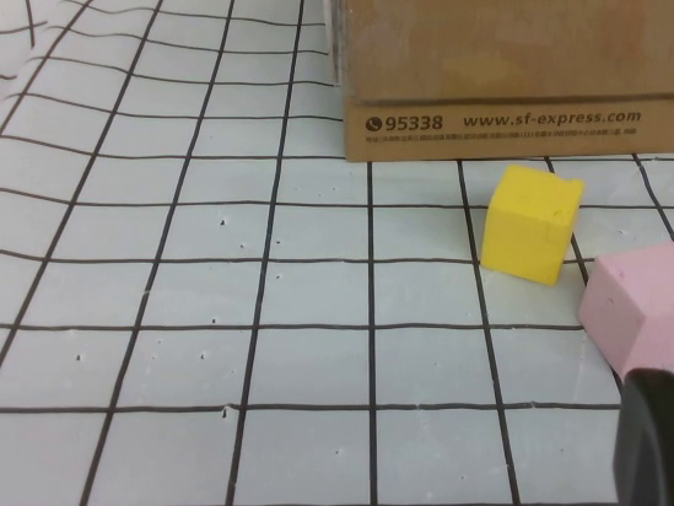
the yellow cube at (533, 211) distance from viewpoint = 13 inches
